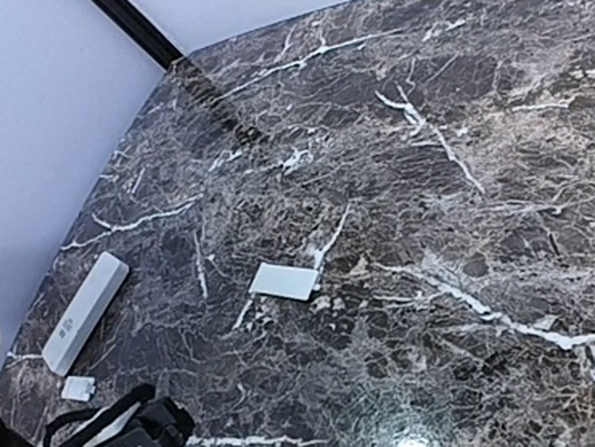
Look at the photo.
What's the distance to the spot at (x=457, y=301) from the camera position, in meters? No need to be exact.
It's roughly 0.31 meters from the lens.
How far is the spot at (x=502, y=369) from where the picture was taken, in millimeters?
Roughly 270 millimeters from the viewpoint.
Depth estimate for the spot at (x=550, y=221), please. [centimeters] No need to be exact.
Roughly 30 centimeters.
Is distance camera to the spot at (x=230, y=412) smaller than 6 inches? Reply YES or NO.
NO.
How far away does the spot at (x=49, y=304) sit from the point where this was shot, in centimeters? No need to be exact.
Looks like 65 centimeters.
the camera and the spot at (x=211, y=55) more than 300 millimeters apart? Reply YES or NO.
YES.
